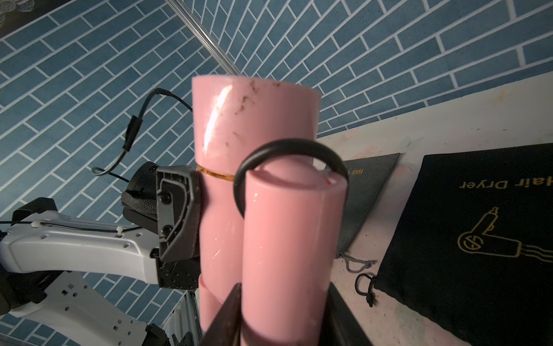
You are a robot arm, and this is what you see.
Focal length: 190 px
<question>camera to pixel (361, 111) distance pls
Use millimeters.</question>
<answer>599mm</answer>
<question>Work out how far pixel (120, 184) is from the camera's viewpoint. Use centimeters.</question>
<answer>63.0cm</answer>
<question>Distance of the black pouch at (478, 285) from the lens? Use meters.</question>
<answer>0.209m</answer>
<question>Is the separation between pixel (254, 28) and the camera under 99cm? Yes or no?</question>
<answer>yes</answer>
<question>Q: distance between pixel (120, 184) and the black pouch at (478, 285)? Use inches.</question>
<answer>33.4in</answer>
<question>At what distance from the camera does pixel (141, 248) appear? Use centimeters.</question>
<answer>25.7cm</answer>
